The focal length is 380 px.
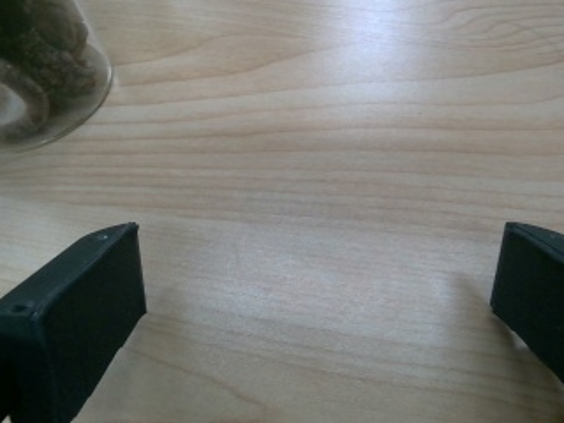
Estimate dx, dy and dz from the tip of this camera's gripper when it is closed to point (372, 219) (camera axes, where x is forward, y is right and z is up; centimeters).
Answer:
(0.1, 1.7, 0.4)

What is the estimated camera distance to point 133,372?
95 millimetres

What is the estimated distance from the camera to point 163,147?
0.427ft

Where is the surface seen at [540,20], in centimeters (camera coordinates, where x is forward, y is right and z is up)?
(15.4, 10.5, 7.8)

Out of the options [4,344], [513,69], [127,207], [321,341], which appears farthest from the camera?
[513,69]

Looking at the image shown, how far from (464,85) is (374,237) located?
2.84 inches

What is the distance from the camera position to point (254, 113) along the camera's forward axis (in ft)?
0.446

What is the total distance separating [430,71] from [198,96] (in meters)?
0.087

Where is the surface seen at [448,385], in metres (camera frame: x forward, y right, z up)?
(0.090, 0.040, -0.041)

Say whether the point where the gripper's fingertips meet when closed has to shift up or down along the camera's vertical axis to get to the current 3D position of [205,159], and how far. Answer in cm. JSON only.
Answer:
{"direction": "up", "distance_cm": 2.4}

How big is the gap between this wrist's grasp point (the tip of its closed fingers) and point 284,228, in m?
0.009

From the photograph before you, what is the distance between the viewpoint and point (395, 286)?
0.337 ft

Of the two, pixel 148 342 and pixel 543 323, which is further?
pixel 148 342

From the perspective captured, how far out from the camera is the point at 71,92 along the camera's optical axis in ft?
0.428

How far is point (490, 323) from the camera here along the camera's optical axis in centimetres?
9.7

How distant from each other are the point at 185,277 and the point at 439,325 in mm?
68

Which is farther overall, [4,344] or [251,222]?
[251,222]

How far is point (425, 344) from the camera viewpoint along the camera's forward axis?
0.095m

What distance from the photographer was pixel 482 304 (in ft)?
0.326

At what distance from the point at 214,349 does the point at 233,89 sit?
93 millimetres

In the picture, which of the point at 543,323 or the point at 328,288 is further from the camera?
the point at 328,288

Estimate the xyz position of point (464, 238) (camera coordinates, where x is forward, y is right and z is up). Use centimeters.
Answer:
(10.9, 5.2, -0.8)

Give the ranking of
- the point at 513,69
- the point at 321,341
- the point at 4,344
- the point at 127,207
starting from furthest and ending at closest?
the point at 513,69
the point at 127,207
the point at 321,341
the point at 4,344

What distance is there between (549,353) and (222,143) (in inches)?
4.10

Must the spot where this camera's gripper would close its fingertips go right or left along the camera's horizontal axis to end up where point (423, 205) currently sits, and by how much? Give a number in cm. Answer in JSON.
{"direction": "right", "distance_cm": 3.3}

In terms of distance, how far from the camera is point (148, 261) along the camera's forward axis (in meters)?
0.110

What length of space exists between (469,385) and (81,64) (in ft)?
0.499
